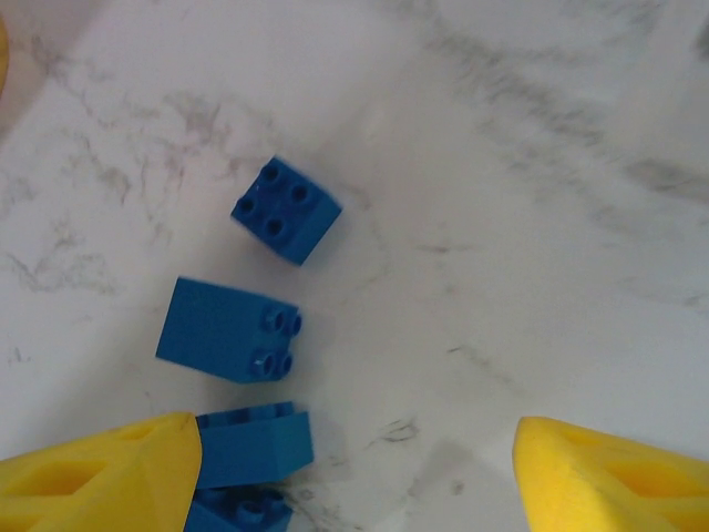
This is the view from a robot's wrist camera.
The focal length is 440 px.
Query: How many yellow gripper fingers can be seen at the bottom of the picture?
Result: There are two yellow gripper fingers.
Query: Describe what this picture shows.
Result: Several blue studded toy bricks lie on a white marble-patterned surface, with yellow gripper fingers at the lower left and right edges.
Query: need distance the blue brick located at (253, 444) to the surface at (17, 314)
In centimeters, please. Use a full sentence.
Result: The estimated distance from the surface at (17, 314) to the blue brick located at (253, 444) is 16.9 cm.
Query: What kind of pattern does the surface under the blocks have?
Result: It has a marble-like pattern of grey veins on white.
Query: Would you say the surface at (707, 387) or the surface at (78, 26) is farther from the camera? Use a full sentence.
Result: Of the surface at (707, 387) and the surface at (78, 26), the more remote from the camera is the surface at (78, 26).
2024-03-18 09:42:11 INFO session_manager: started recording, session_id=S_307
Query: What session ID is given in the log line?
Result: The session ID is S_307.
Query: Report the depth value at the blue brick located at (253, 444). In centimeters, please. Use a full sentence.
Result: From the lens, the blue brick located at (253, 444) is about 14.4 cm away.
